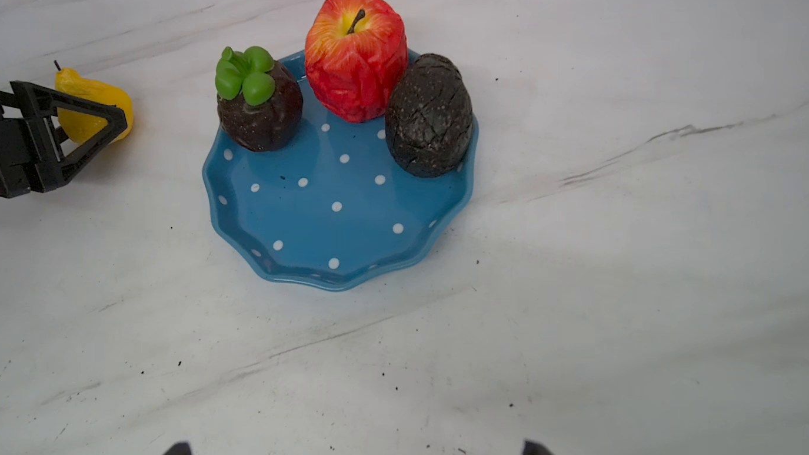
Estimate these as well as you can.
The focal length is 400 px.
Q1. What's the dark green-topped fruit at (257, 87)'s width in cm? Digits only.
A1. 5.8

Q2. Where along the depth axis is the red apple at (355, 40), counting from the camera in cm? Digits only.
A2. 24.4

